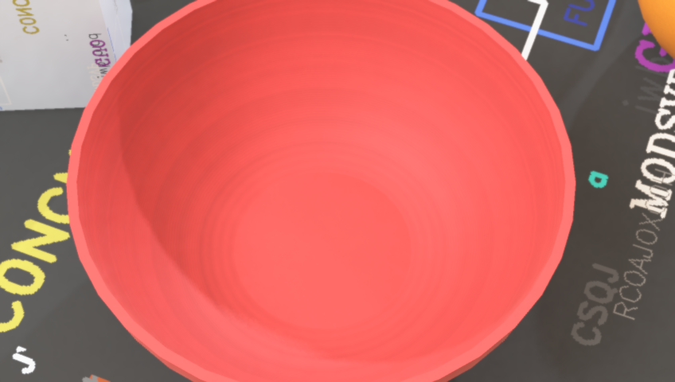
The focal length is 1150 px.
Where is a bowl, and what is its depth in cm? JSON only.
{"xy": [321, 190], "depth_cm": 40.6}
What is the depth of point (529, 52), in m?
0.443
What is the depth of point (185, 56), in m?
0.389
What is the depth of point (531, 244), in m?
0.360
